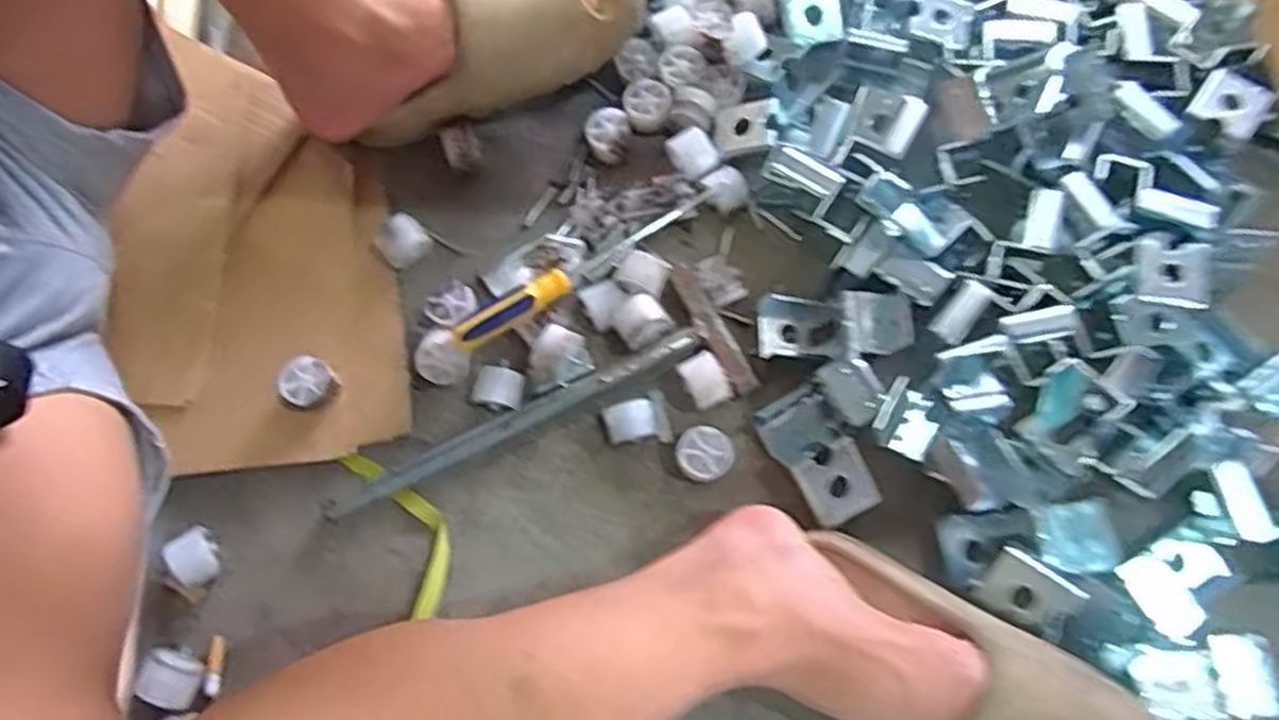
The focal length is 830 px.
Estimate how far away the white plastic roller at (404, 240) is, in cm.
62.0
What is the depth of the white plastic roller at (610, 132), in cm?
64.7
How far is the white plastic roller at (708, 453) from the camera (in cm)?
56.9
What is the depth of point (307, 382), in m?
0.56
